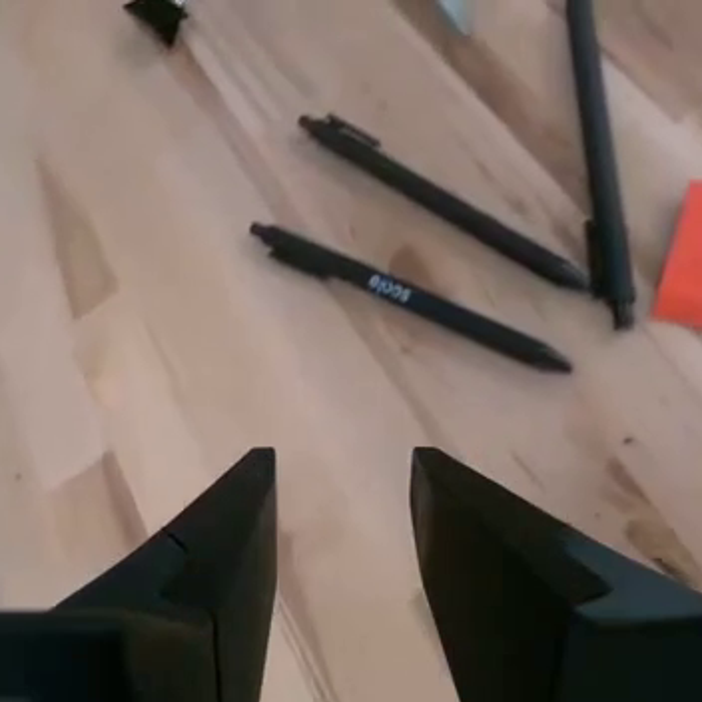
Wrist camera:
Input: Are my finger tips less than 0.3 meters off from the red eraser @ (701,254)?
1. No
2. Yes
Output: 2
